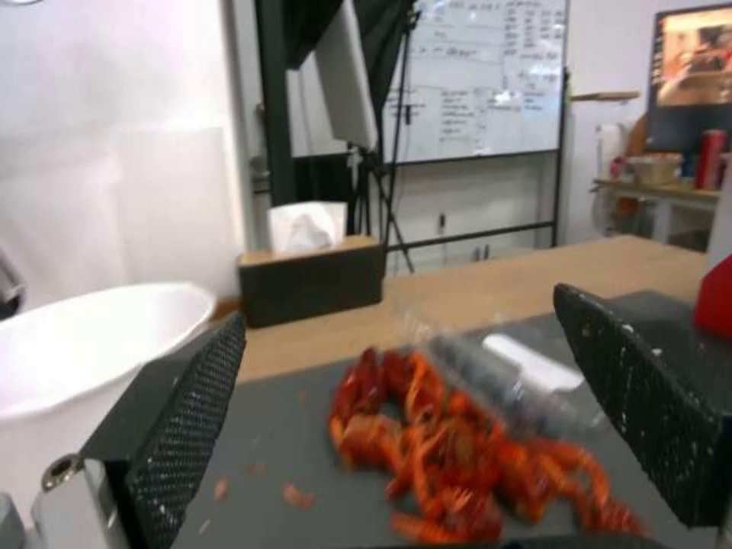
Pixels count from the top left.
Operator: What's the z-distance of the spot at pixel (712, 503) from the camera, in m?
Robot: approximately 0.07 meters
Operator: I'd like to know which is nearer the camera: the spot at pixel (443, 495) or the spot at pixel (506, 113).
Robot: the spot at pixel (443, 495)
Operator: I'm wondering how far the spot at pixel (445, 38) is from the spot at pixel (443, 495). I need it in m.
Robot: approximately 2.57 meters
Operator: Along the viewing direction, how far away is the spot at pixel (139, 92), in m?
Robot: approximately 0.56 meters
Operator: Please report the distance between the lens and the spot at pixel (445, 38). I need it in m.
Robot: approximately 2.42 meters
